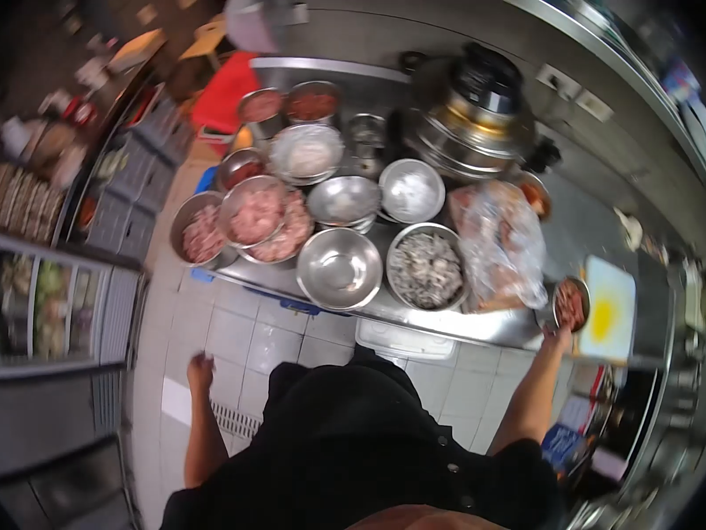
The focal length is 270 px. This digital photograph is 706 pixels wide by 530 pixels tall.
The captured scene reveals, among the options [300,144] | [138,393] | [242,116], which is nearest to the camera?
[300,144]

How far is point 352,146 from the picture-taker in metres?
0.786

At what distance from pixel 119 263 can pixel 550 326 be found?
2260 mm

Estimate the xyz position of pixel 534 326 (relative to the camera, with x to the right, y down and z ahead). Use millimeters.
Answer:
(551, 184, 674)

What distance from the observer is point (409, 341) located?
1.125 m

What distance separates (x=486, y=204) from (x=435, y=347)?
2.629 feet

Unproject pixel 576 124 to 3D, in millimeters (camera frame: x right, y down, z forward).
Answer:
(708, -444, 546)

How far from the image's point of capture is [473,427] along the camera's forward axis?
151.5 cm

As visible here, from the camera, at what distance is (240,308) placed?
156.1cm

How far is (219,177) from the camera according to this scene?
27.93 inches

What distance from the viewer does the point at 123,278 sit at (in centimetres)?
131.9

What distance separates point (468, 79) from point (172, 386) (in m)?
2.169

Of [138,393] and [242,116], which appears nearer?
[242,116]

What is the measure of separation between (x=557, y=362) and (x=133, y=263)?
2.244 m

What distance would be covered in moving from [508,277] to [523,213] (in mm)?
159

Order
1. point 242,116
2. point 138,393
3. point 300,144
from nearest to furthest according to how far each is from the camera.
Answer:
point 300,144, point 242,116, point 138,393

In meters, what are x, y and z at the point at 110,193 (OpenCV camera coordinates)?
(-1.530, -0.462, 1.148)

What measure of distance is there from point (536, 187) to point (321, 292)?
71.9 cm

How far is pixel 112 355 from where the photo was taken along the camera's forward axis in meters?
1.226

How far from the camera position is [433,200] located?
2.068 ft

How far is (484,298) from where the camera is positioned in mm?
530
